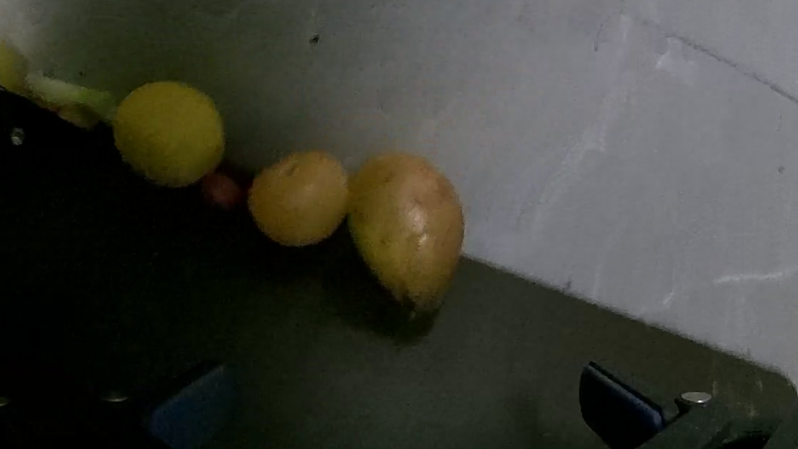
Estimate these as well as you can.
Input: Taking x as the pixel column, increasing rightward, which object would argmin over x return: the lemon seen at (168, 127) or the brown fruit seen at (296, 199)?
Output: The lemon.
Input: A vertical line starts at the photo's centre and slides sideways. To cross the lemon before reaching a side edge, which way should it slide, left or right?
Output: Left.
